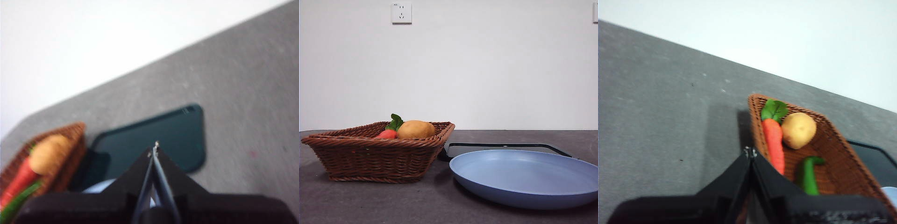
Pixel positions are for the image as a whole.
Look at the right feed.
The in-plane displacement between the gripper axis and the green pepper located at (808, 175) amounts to 0.084m right and 0.123m down.
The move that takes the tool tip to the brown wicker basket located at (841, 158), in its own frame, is 0.162m right, 0.140m down and 0.214m forward.
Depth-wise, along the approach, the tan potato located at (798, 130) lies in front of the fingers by 0.223m.
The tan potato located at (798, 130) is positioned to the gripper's right.
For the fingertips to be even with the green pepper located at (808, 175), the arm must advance 0.142m.
